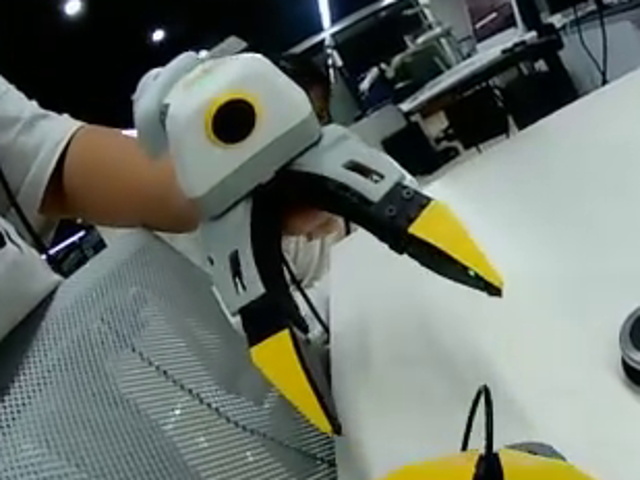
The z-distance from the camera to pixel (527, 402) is 17cm.
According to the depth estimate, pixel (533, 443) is 14cm from the camera.
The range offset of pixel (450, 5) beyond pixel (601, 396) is 388cm.
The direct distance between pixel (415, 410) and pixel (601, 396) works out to 10cm.
